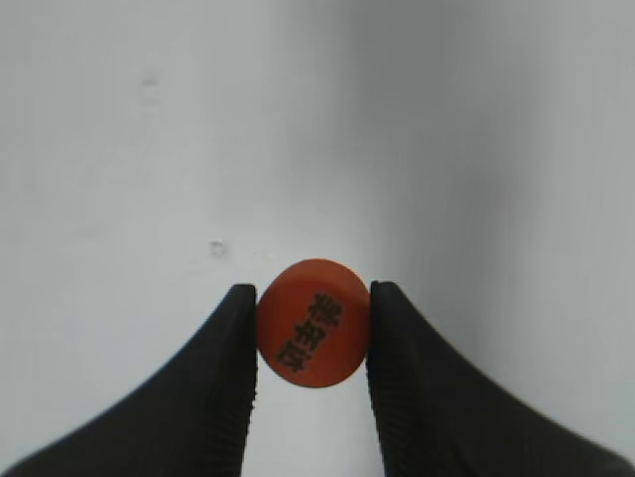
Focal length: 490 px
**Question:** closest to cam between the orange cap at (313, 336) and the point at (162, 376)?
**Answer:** It's the point at (162, 376).

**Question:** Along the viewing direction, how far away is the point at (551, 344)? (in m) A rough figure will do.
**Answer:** Maybe 0.23 meters.

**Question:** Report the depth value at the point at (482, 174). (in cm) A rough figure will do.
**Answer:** Maybe 22 centimeters.

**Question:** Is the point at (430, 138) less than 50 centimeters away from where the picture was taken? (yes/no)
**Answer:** Yes

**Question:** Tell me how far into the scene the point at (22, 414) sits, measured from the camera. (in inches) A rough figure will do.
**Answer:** Roughly 10 inches from the viewpoint.

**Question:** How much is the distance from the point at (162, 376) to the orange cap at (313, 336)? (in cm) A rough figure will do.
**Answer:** Roughly 4 centimeters in a straight line.

